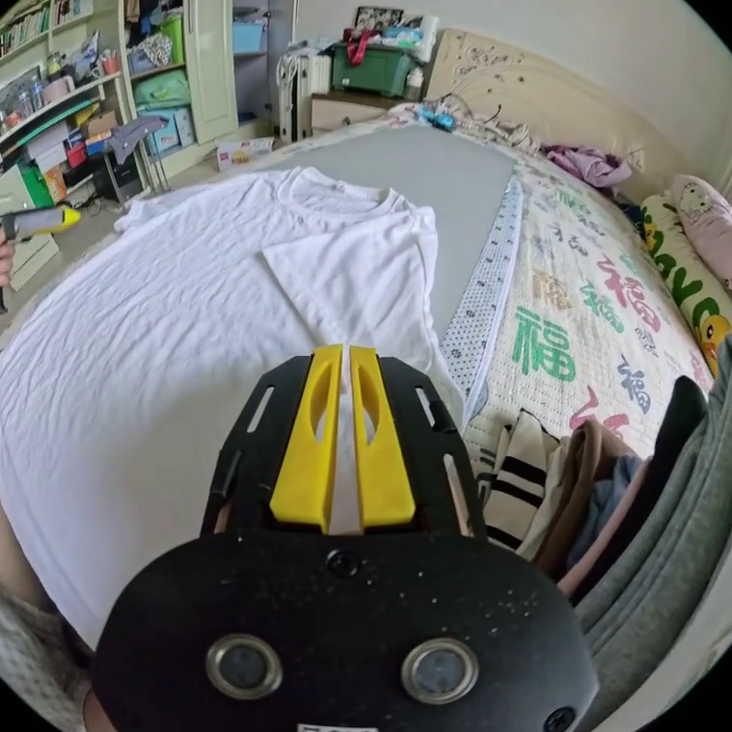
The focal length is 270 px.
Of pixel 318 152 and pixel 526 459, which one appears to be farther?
pixel 318 152

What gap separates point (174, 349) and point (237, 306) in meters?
0.082

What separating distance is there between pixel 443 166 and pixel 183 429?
811 mm

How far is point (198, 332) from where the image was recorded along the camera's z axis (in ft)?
0.798

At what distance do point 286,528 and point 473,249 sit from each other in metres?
0.445

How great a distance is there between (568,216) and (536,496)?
0.859 metres

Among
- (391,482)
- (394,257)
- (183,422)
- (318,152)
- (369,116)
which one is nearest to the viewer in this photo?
(391,482)

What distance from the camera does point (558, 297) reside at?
378 millimetres

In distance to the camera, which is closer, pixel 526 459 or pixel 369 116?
pixel 526 459

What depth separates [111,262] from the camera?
27.4cm

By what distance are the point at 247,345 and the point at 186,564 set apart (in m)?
0.228

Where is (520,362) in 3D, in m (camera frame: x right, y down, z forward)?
(0.186, -0.003, 0.299)

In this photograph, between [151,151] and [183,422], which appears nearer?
[183,422]

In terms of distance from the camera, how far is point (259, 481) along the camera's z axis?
0.064 meters

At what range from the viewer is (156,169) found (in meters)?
1.260

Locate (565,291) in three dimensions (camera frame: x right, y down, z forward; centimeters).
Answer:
(34.8, -12.3, 38.8)

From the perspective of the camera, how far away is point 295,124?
1.448m

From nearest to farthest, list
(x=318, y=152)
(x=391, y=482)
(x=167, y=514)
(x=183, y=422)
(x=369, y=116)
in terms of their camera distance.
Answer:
1. (x=391, y=482)
2. (x=167, y=514)
3. (x=183, y=422)
4. (x=318, y=152)
5. (x=369, y=116)

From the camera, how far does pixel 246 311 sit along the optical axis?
265 mm

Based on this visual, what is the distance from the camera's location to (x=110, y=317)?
23.1 cm

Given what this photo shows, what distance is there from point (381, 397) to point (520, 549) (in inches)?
7.80

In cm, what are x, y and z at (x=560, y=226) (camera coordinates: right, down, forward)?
(52.4, -36.0, 55.6)

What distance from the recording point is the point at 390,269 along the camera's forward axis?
1.058 ft
